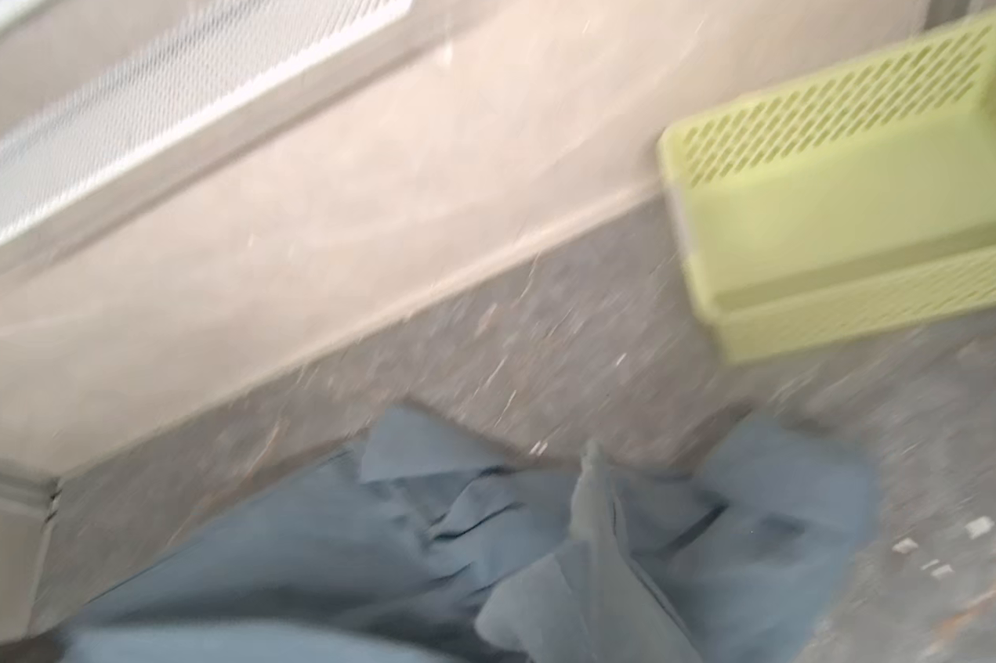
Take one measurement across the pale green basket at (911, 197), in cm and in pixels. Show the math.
True size ≈ 22.0 cm
Opposite edges: (873, 52), (966, 312)
Size in the image = √((966 - 873)² + (312 - 52)²) = 276 px
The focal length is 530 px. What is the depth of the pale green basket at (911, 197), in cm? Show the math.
Distance from the camera = focal length × true size / size in the image = 530 × 22.0 / 276 = 42.2 cm
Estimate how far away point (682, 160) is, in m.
0.505
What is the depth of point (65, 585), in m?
0.601
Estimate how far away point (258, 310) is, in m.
0.592
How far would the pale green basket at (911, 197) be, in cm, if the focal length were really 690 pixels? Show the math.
Distance from the camera = focal length × true size / size in the image = 690 × 22.0 / 276 = 55.0 cm
